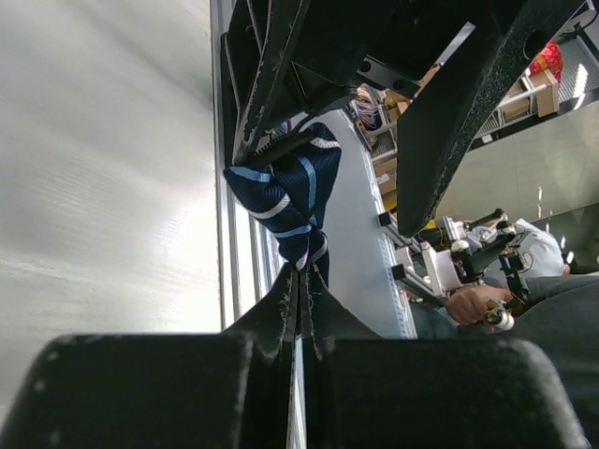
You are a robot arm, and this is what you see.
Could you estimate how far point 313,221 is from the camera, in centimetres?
Roughly 13.4 centimetres from the viewpoint.

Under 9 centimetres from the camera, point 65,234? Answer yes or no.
No

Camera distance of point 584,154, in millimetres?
About 3767 millimetres.

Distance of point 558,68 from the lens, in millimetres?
3466 millimetres or so.

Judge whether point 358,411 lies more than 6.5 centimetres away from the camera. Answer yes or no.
No

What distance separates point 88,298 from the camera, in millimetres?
It's about 191 millimetres away.

